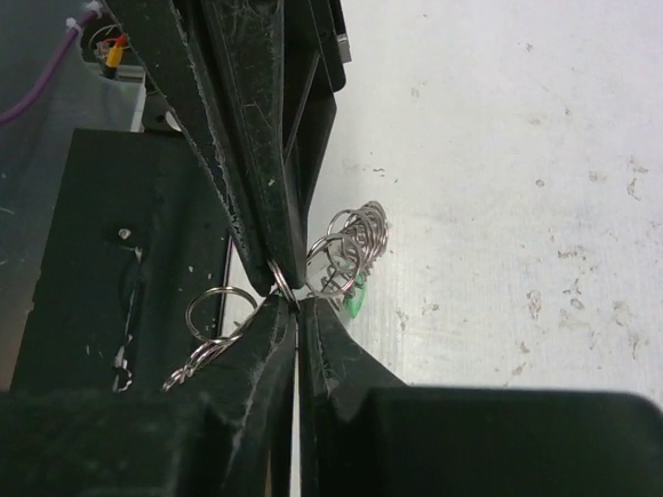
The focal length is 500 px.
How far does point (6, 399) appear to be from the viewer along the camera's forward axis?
33mm

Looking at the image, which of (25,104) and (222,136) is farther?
(25,104)

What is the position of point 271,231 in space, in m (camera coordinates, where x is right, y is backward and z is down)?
(-0.017, -0.140, -0.005)

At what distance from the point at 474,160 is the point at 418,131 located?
51mm

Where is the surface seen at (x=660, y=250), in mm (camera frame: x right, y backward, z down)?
(255, -395, 2)

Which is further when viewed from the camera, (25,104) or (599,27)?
(599,27)

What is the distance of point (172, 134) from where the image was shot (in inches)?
15.44

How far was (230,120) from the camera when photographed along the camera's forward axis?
0.443 feet

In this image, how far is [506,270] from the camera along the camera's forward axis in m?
0.38

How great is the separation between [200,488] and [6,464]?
16 millimetres

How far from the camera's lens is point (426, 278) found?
0.37m

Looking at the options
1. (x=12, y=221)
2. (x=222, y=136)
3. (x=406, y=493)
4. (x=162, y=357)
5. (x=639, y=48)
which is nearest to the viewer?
(x=406, y=493)

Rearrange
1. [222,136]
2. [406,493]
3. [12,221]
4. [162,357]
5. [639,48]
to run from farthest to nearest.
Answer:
[639,48], [12,221], [162,357], [222,136], [406,493]

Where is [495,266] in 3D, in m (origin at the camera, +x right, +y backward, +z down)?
(0.123, -0.380, 0.014)

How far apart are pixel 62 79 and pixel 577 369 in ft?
1.52

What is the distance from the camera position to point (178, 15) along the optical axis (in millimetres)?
125

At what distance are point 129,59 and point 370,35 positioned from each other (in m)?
0.21

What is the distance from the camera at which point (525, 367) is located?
35.6 cm

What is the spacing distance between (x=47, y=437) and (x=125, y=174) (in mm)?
381

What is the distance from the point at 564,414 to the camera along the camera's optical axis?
1.34 inches

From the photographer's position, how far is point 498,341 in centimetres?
36.1

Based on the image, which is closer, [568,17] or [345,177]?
[345,177]

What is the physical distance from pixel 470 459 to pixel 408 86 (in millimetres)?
430
